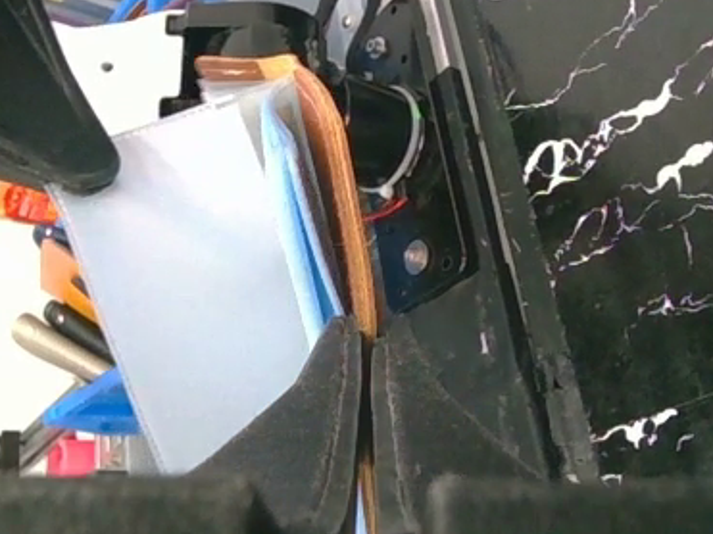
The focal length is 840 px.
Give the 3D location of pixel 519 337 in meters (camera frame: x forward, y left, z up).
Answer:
(0.419, -0.082, -0.035)

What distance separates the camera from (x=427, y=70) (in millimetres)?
495

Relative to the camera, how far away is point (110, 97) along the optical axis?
40.1 cm

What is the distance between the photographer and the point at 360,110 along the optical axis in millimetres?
450

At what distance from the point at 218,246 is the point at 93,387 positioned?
41.0cm

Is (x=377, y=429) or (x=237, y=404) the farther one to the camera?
(x=237, y=404)

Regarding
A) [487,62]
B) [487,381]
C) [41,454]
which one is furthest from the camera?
[41,454]

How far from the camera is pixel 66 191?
19.0 cm

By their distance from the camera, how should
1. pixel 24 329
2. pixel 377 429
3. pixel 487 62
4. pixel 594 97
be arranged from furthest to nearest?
pixel 24 329
pixel 487 62
pixel 594 97
pixel 377 429

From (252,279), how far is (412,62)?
0.348 metres

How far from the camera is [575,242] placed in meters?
0.385

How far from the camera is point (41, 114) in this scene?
185 millimetres

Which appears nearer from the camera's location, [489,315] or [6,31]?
[6,31]

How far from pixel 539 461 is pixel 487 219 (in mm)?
128

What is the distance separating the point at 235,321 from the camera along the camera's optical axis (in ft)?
0.614

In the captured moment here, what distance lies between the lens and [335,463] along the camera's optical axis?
0.270ft

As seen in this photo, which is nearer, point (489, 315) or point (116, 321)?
point (116, 321)

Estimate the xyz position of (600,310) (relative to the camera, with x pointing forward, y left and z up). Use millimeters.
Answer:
(370, -109, -19)

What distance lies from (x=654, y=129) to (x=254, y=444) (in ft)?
1.027

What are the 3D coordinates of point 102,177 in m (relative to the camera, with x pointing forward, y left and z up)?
(0.187, 0.057, 0.020)

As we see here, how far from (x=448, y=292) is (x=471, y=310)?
0.022 m

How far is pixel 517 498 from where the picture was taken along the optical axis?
0.110ft

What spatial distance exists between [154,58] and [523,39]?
0.190 m
